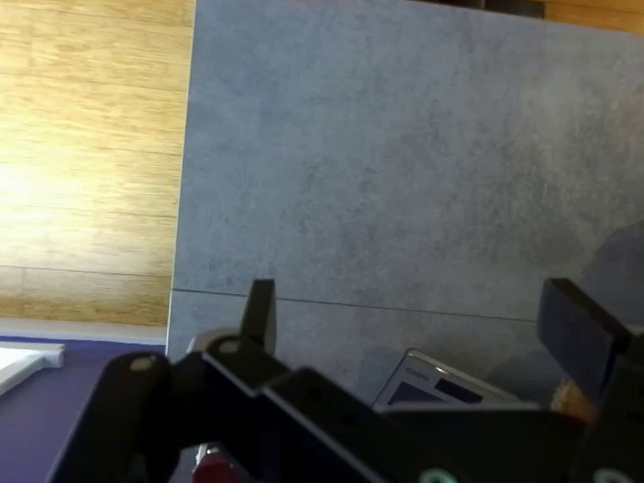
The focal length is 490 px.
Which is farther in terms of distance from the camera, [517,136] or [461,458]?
[517,136]

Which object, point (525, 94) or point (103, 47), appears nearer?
point (525, 94)

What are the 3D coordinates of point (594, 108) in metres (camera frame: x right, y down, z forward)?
(0.201, -0.098, 0.367)

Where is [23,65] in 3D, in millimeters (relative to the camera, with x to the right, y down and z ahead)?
(-661, -389, 1082)

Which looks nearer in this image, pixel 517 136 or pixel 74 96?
pixel 517 136

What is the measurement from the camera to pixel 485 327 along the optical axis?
1.233ft

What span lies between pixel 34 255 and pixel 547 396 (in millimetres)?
1121

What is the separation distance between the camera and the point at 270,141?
1.158ft

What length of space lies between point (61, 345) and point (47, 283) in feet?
0.811

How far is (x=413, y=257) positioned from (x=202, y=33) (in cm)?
21.9

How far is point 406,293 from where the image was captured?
1.211 feet

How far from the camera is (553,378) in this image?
0.385 meters

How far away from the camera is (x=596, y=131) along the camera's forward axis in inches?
14.51

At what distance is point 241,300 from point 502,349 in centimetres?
20.2

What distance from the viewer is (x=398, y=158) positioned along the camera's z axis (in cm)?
36.0

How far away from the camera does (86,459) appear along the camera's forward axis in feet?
0.268

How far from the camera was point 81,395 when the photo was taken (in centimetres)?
78.0

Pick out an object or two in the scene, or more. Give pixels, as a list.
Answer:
- wagon (217, 469)
